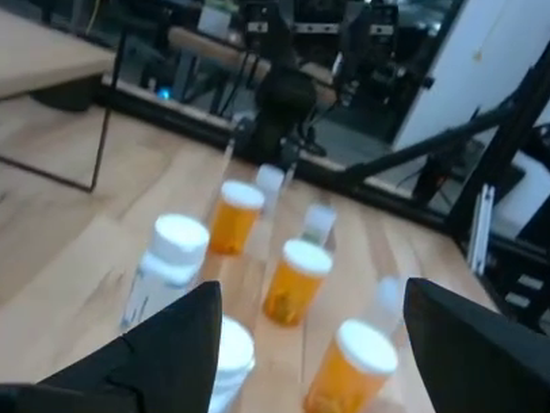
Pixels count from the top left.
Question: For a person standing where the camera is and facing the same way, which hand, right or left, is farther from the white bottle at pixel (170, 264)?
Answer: right

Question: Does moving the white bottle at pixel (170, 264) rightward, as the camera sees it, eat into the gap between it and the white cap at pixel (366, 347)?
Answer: yes

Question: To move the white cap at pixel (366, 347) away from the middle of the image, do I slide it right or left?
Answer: right

